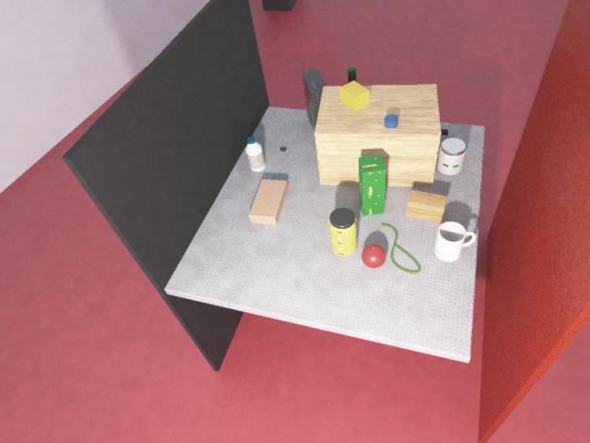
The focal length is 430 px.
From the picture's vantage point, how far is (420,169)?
4.560 feet

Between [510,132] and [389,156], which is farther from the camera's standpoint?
[510,132]

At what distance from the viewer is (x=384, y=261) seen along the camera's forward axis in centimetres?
123.8

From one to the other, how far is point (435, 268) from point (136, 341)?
1372 mm

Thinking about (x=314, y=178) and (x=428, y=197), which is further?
(x=314, y=178)

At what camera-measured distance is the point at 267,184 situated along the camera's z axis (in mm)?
1495

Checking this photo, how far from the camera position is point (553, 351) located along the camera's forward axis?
897 millimetres

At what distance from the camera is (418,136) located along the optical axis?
4.234 ft

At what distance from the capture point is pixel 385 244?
1.314 meters

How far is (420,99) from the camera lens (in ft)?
4.563

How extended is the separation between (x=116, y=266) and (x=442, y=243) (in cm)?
168.9

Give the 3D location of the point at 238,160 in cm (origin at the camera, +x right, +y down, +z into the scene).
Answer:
(-21.6, -23.6, 165.7)

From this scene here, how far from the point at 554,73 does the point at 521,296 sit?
66.8cm

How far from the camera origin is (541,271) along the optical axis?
41.77 inches

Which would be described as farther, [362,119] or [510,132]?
[510,132]

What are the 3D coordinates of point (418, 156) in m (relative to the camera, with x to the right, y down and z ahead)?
(0.394, -0.207, 1.350)

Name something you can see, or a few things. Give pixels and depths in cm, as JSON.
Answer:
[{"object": "jar", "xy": [451, 156], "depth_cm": 140.1}, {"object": "bottle", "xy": [254, 155], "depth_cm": 154.1}, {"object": "block", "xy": [426, 206], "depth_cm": 130.8}]

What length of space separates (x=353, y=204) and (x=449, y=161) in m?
0.349
